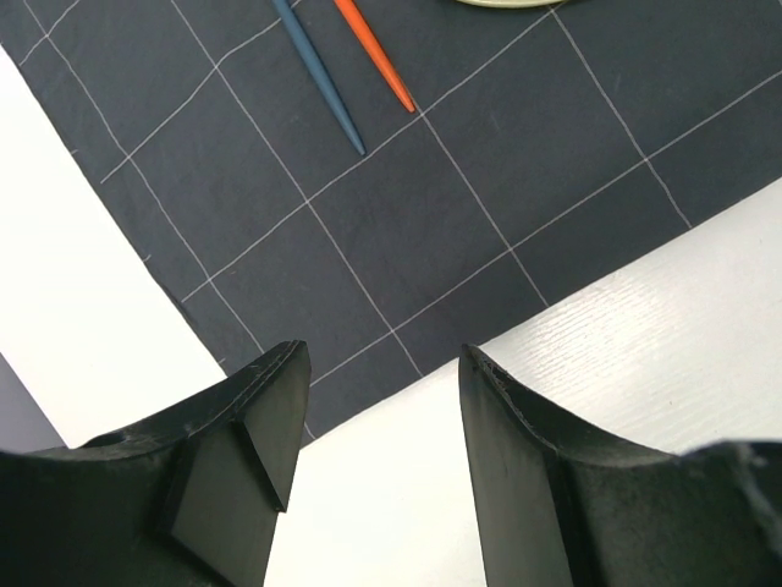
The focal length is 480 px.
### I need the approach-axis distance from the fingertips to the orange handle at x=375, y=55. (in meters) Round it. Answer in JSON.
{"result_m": 0.20}

